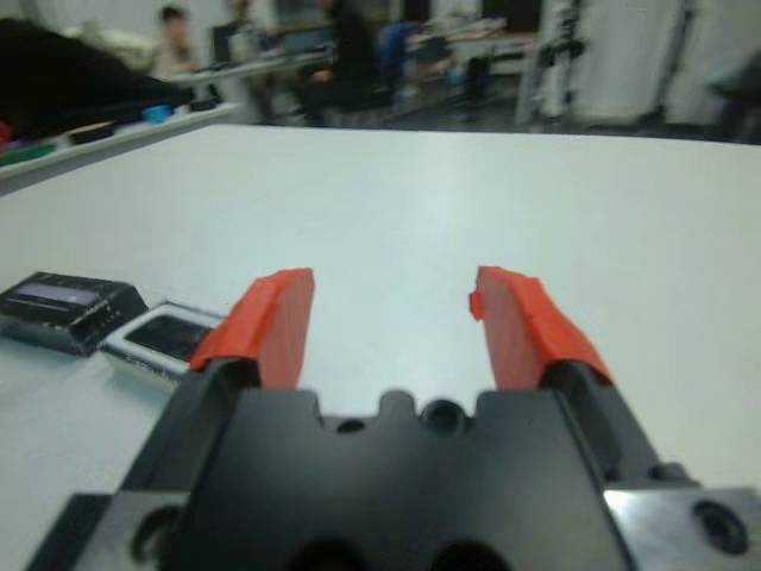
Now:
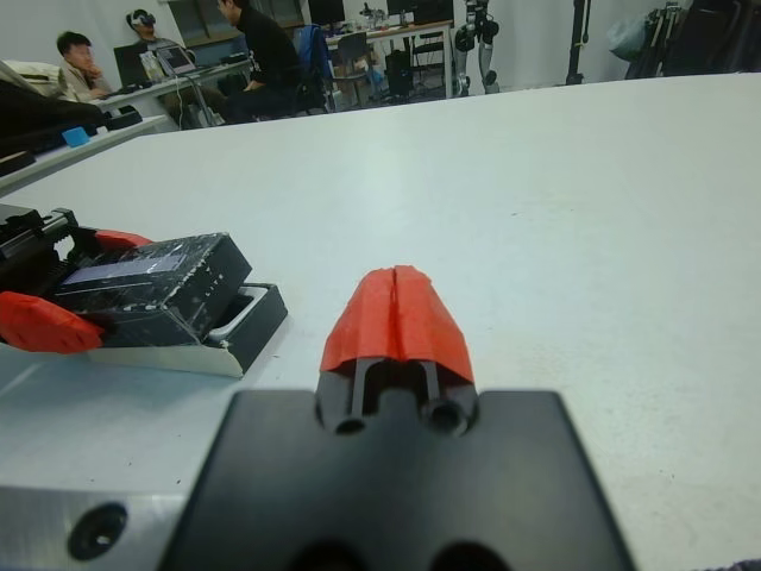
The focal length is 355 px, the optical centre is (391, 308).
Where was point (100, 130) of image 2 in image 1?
[181, 109]
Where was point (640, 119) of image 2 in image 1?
[709, 193]
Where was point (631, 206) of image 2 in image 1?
[671, 305]
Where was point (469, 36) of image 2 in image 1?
[550, 53]
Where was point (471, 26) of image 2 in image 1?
[555, 44]
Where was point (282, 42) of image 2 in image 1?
[364, 39]
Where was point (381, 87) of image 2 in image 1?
[453, 92]
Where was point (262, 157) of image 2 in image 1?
[316, 170]
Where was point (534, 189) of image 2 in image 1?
[572, 262]
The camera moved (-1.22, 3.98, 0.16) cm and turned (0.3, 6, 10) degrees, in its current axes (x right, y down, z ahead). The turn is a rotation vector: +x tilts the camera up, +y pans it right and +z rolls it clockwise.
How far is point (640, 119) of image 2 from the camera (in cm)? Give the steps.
Match in image 1: (709, 193)
Lens distortion: small
With the camera's turn undone = (709, 193) rotated by (-0.3, -6, -10) degrees = (625, 158)
Shift in y = 158 - 119 = 39 px
Pixels from centre = 158 - 308 = -150 px
Depth = (focal length · move down - pixels from centre · move ahead) / shift = (355 · 3.98 - (-150) · 0.16) / 39 = (1412.9 - (-24)) / 39 = 1436.9 / 39 = 36.8 cm
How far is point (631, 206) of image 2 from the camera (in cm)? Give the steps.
Match in image 1: (671, 305)
Lens distortion: small
With the camera's turn undone = (671, 305) rotated by (-0.3, -6, -10) degrees = (611, 265)
Shift in y = 265 - 206 = 59 px
Pixels from centre = 265 - 308 = -43 px
Depth = (focal length · move down - pixels from centre · move ahead) / shift = (355 · 3.98 - (-43) · 0.16) / 59 = (1412.9 - (-6.88)) / 59 = 1419.78 / 59 = 24.1 cm
